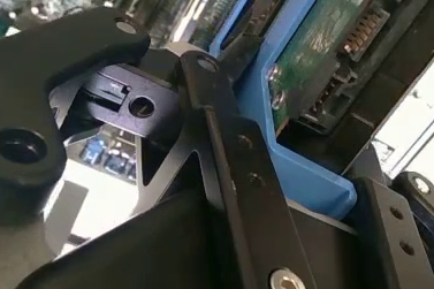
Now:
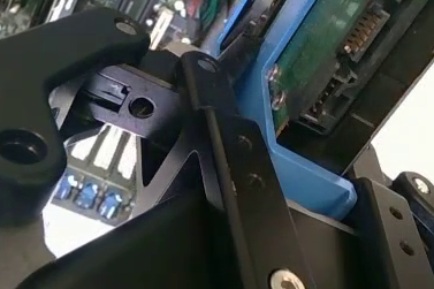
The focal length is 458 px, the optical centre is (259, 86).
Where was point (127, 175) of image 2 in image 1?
hidden
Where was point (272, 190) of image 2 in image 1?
on the gripper
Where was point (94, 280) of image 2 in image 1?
on the gripper
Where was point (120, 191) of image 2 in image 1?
hidden
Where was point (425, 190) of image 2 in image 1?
on the gripper
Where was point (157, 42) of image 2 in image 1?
hidden
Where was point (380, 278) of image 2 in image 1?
on the gripper
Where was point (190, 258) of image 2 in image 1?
on the gripper
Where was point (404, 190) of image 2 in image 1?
on the gripper
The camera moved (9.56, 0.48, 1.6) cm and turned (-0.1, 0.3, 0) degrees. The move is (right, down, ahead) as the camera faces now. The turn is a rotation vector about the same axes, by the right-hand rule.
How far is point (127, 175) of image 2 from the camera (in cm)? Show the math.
Match in image 1: hidden, so can't triangulate
Estimated depth ≈ 39.9 cm
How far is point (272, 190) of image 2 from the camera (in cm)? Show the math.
Match in image 1: it moves with the camera, so can't triangulate
Estimated depth ≈ 8.3 cm
